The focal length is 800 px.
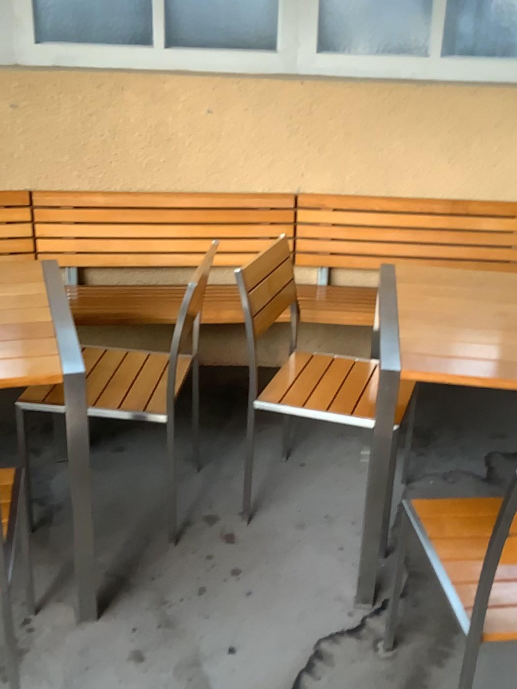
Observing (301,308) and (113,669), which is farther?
(301,308)

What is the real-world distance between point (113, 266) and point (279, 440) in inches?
36.0

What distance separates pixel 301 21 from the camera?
328 cm

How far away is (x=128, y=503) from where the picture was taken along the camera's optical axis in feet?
8.64

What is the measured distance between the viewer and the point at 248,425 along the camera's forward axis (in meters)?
2.66

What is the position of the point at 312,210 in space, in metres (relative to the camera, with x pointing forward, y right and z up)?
(3.38, 0.23, 0.57)

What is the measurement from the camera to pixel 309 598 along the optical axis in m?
2.25

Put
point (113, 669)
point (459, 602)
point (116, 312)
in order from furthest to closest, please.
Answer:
point (116, 312)
point (113, 669)
point (459, 602)

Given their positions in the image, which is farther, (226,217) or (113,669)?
(226,217)

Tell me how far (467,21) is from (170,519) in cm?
232

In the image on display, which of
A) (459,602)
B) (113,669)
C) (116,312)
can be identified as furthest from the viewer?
(116,312)

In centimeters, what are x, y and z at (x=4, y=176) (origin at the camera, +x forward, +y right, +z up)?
(323, -102, 68)

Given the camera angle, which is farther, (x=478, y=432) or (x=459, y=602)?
(x=478, y=432)

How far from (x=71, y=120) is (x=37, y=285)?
111 centimetres

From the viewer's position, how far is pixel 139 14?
3249 millimetres

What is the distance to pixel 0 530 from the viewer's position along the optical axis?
1888 millimetres

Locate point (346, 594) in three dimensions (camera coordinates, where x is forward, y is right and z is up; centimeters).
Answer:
(227, 25, -71)

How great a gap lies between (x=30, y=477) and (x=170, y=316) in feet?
2.70

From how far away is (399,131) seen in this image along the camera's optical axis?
3312mm

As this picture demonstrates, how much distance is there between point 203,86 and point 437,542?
2184 mm

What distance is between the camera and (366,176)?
3.37 m

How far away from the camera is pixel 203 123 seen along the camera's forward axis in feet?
10.8

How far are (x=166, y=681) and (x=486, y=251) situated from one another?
2.21 metres
